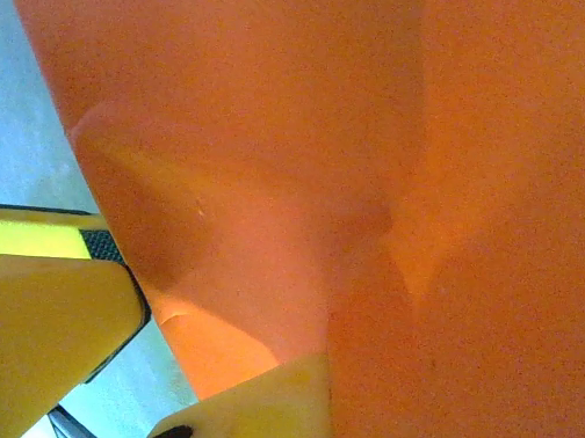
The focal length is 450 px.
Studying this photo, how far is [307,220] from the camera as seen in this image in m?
0.09

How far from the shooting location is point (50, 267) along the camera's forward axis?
0.09 metres

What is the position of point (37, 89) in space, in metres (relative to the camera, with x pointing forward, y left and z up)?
(0.202, 0.112, 0.057)

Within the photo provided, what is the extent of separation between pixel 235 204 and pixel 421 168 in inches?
1.86

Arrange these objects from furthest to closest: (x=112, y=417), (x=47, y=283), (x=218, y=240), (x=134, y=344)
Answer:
(x=112, y=417)
(x=134, y=344)
(x=218, y=240)
(x=47, y=283)

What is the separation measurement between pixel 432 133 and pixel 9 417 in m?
0.08

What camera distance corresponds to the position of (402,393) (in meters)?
0.07

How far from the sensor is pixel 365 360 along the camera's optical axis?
82 millimetres

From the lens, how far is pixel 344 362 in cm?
8.4

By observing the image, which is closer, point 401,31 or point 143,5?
point 401,31

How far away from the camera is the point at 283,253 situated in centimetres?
9.7

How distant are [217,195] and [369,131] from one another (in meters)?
0.04

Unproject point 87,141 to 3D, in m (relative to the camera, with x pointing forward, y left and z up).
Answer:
(0.124, 0.055, 0.021)

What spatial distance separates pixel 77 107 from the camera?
0.412 feet

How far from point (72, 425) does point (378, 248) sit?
53.8 centimetres

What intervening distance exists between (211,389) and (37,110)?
156 millimetres

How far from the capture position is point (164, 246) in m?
0.12

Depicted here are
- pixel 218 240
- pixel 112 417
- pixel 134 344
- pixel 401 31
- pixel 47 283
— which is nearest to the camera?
pixel 401 31

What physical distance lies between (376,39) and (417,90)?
0.40 inches

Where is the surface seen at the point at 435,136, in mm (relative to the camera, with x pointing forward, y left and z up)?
(65, -21, 12)

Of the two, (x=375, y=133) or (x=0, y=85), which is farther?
(x=0, y=85)

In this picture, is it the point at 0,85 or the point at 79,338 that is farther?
the point at 0,85

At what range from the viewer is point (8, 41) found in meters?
0.21
